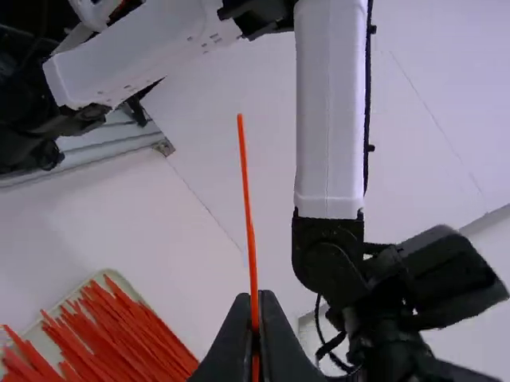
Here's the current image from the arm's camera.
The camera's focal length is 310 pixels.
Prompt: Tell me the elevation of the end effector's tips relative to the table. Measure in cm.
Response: 33

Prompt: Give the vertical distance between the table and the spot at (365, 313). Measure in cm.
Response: 32

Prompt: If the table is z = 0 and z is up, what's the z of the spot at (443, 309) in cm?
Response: 37

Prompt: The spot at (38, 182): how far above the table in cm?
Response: 0

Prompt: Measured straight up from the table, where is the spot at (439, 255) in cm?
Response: 39

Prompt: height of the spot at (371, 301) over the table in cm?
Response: 33

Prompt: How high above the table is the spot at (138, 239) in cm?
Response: 0

